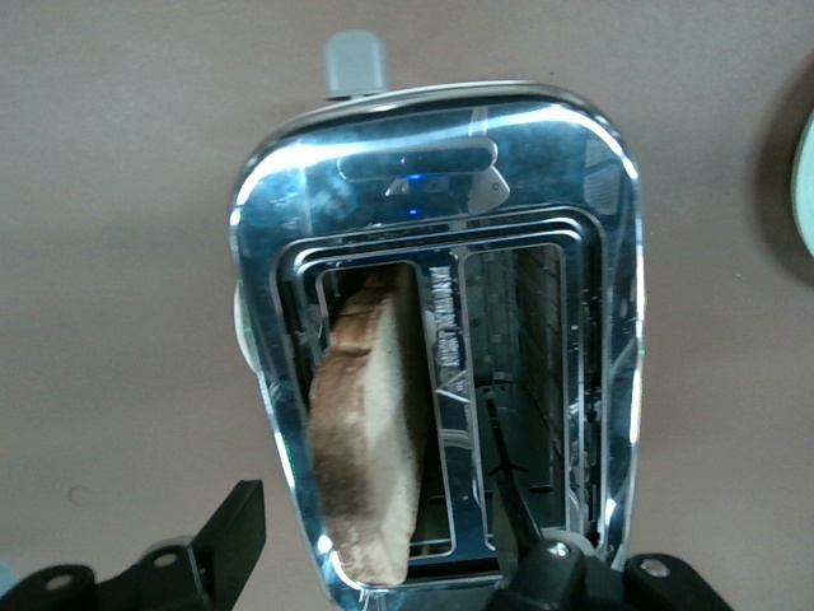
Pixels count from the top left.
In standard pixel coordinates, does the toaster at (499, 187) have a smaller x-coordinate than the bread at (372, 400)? no
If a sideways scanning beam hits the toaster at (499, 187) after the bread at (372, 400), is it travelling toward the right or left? right
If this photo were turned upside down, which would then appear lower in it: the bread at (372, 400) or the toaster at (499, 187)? the toaster
